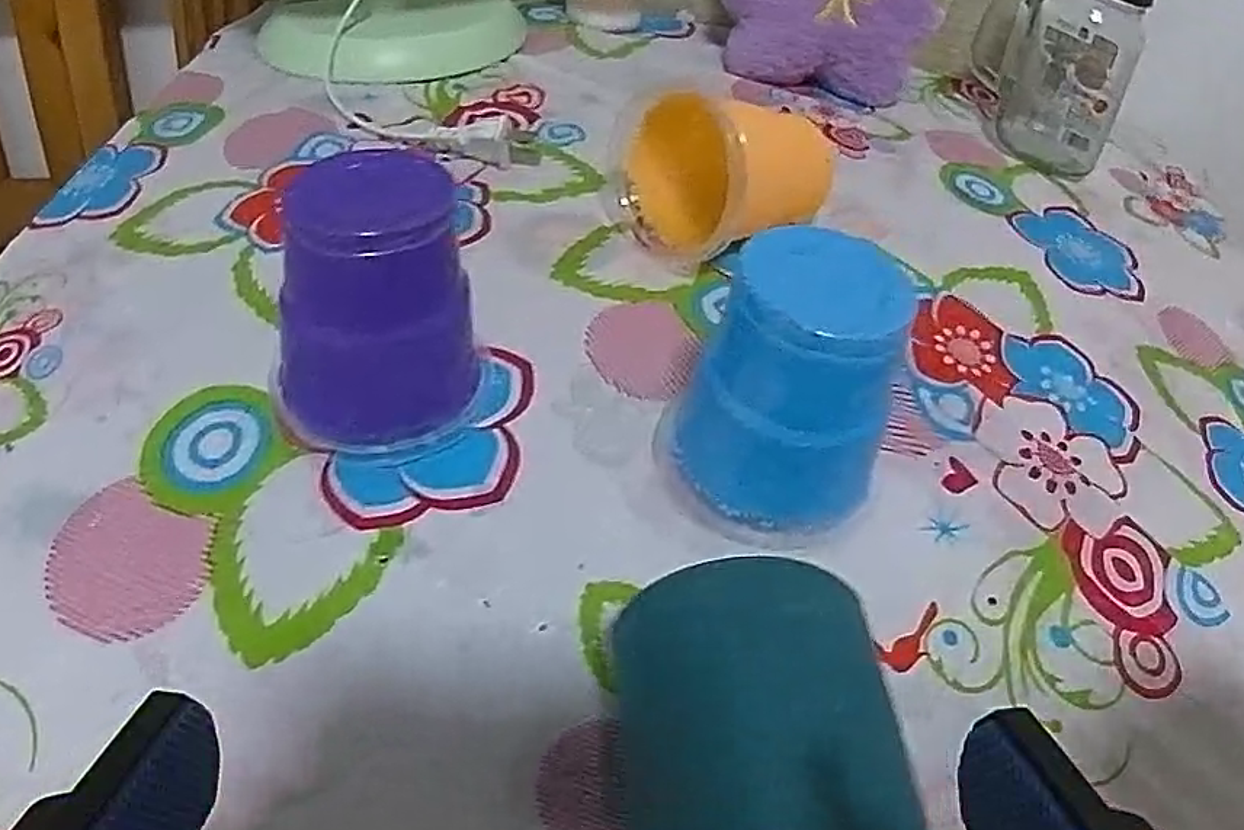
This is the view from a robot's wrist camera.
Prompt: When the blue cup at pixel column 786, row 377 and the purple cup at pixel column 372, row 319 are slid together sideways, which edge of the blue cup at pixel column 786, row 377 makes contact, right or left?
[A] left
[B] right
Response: [A] left

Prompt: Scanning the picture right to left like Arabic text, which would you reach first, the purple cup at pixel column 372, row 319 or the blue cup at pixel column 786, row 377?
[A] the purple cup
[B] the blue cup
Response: [B] the blue cup

